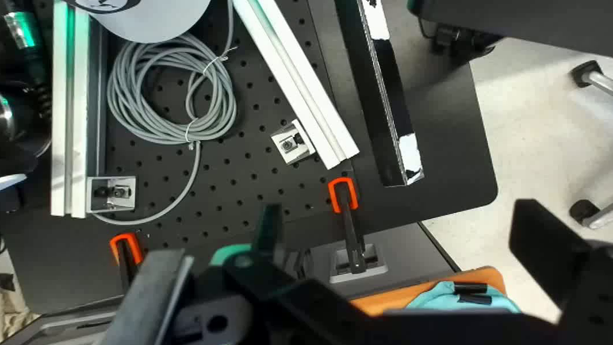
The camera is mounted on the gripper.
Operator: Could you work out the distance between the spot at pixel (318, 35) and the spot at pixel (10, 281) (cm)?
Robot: 133.4 cm
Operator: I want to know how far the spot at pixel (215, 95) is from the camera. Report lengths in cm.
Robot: 48.9 cm
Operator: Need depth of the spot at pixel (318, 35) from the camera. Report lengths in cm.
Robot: 48.5 cm
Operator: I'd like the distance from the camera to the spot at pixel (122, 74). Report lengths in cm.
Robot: 50.5 cm
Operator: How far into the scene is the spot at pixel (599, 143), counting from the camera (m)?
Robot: 1.136 m
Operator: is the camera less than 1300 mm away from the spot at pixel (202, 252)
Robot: yes
